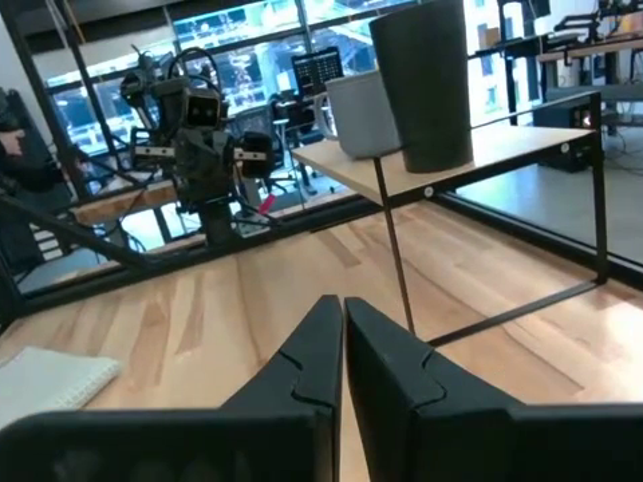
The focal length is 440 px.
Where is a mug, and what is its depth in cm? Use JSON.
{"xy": [367, 133], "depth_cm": 47.3}
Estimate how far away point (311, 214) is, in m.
0.804
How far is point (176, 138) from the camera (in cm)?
56.9
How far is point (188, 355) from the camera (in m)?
0.471
